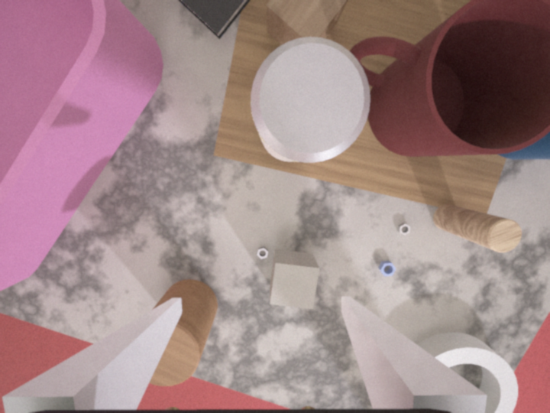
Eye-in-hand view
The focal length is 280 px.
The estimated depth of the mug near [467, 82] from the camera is 23.6 centimetres.
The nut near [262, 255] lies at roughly 26.8 centimetres from the camera.
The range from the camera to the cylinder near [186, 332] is 20.2 centimetres.
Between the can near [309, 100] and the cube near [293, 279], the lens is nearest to the can.
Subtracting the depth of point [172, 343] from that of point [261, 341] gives 8.3 centimetres.
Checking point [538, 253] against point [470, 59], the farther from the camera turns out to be point [538, 253].
